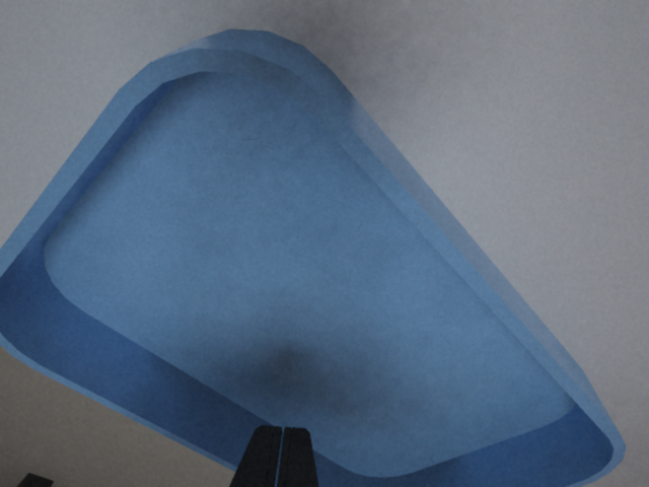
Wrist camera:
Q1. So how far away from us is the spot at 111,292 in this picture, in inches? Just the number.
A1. 6

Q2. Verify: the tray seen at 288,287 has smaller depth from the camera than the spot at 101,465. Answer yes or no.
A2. yes

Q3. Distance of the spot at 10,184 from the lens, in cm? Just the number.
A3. 14

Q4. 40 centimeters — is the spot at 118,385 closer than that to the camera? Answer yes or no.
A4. yes

